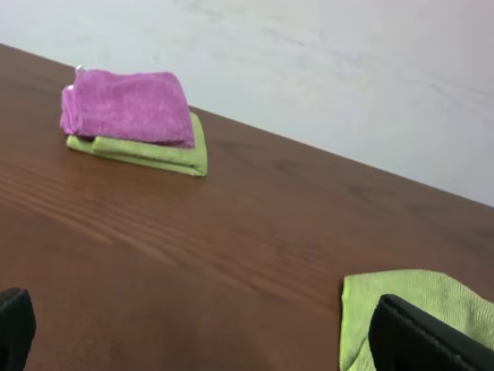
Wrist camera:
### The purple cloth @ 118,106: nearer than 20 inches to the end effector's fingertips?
Yes

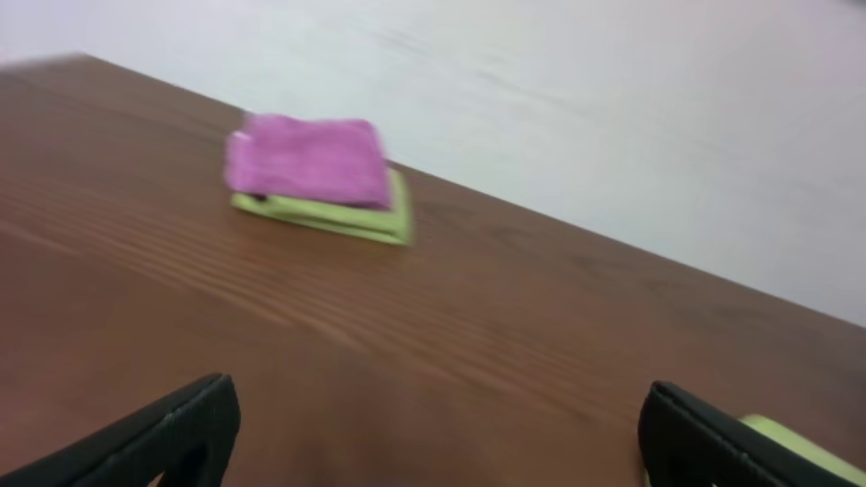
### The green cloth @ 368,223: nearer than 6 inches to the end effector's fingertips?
No

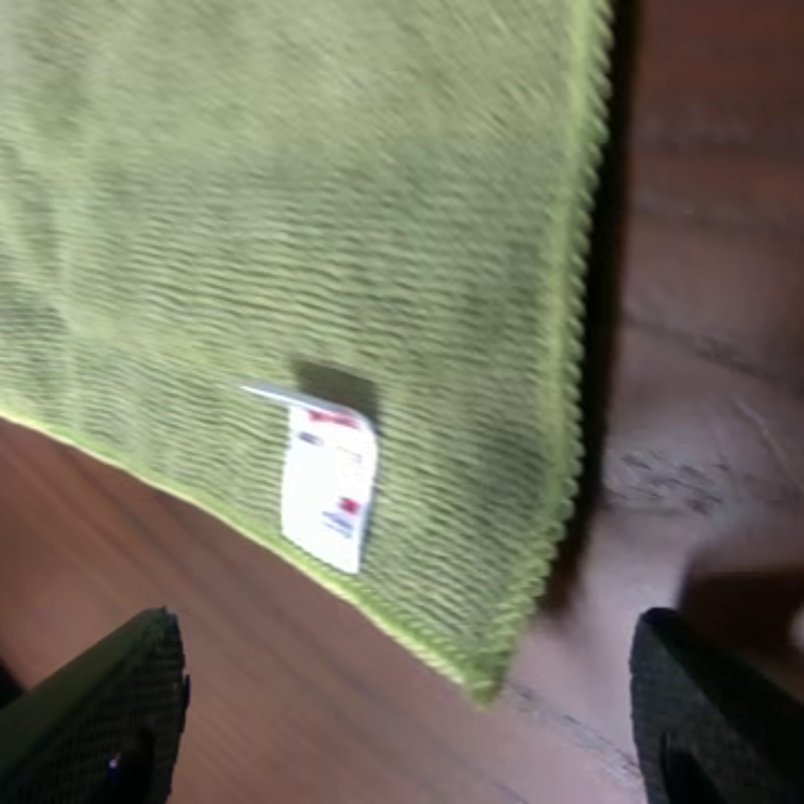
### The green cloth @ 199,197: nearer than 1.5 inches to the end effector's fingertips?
No

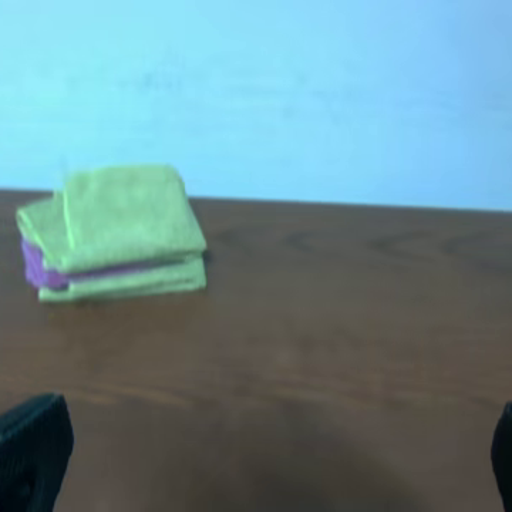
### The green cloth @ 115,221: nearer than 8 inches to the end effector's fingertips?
No

